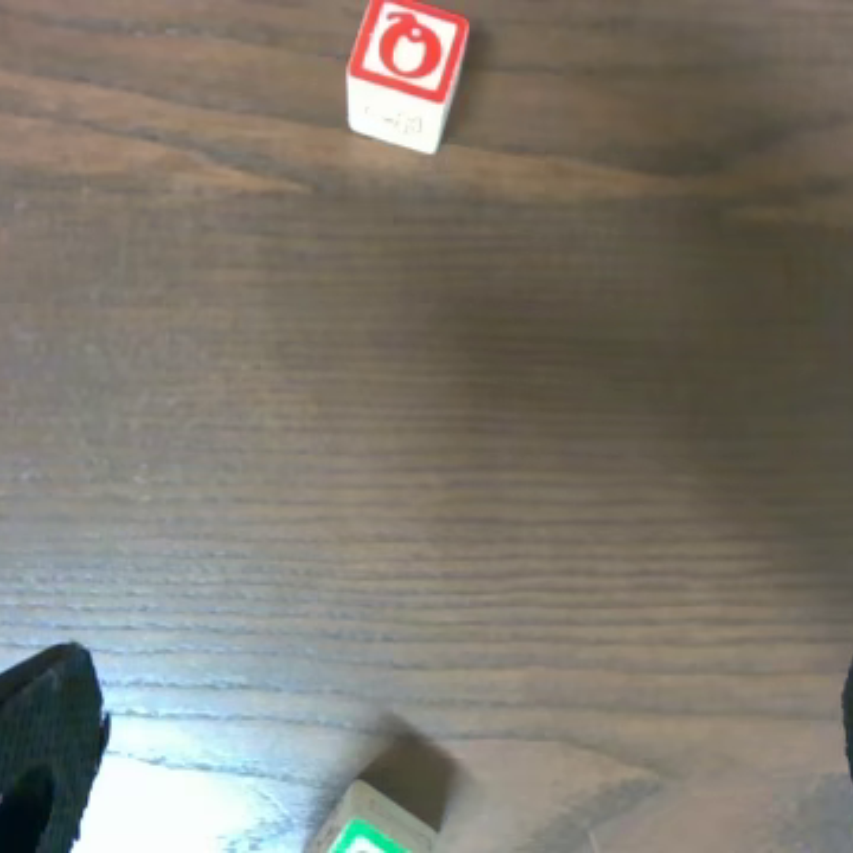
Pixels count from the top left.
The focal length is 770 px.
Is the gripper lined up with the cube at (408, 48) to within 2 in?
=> No
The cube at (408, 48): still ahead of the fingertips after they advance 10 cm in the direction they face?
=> Yes
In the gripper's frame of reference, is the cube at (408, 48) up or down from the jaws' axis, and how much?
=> 3.1 in up
